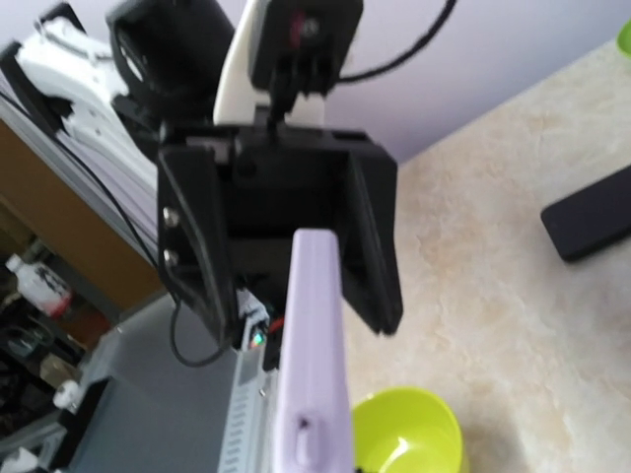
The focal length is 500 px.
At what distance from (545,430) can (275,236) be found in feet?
0.726

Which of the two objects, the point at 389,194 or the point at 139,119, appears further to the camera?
the point at 139,119

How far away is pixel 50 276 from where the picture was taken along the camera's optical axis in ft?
2.937

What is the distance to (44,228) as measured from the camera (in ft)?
5.094

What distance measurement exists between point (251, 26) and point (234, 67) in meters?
0.029

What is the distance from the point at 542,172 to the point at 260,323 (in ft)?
1.209

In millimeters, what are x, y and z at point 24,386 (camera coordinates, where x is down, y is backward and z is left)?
(1080, -3247, 2061)

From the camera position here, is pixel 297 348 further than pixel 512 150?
No

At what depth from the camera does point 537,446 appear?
0.295m

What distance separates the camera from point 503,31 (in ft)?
1.959

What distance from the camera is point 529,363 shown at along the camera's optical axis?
343 millimetres

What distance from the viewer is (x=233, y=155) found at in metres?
0.207

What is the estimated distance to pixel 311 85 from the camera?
7.43 inches

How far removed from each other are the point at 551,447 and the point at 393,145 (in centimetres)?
48.7

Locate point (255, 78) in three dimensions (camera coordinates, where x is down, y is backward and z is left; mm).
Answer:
(-60, -185, 21)

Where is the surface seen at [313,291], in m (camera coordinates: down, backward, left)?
(0.013, -0.116, -0.001)

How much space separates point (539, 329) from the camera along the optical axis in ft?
1.176

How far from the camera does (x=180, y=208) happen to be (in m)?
0.182

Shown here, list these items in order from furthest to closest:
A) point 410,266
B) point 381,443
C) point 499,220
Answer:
point 410,266 > point 499,220 > point 381,443

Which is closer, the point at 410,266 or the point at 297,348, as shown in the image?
the point at 297,348

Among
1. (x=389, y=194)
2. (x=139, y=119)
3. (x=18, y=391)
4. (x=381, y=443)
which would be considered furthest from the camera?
(x=18, y=391)

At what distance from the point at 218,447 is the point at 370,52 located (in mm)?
504

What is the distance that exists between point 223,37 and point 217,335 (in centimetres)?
17.0
